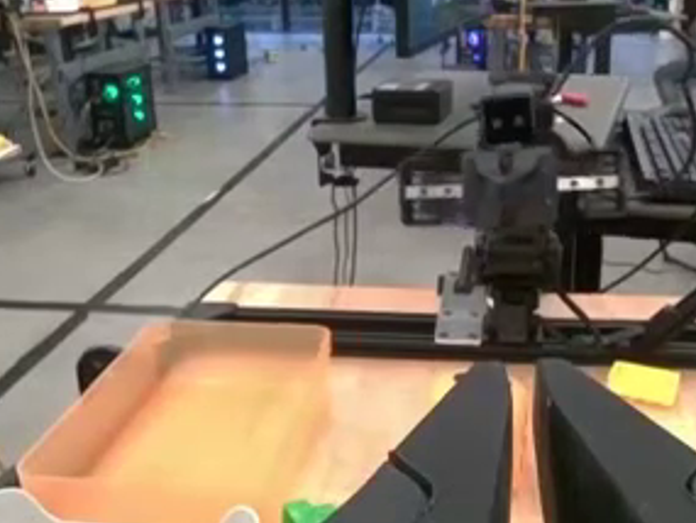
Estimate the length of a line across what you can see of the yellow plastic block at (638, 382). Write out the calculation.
Real size: about 6.7 cm
Endpoints: (608, 377), (678, 390)
Size in pixels = sqrt((678 - 608)^2 + (390 - 377)^2) = 71 px
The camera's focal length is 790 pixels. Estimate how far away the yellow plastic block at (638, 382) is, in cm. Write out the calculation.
Distance = focal length * real size / size in pixels = 790 * 6.7 / 71 = 74.5 cm
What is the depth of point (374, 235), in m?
3.447
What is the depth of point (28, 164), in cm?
417.8
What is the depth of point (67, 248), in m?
3.323
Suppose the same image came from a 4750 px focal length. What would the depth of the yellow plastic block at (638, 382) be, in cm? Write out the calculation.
Distance = focal length * real size / size in pixels = 4750 * 6.7 / 71 = 448.2 cm
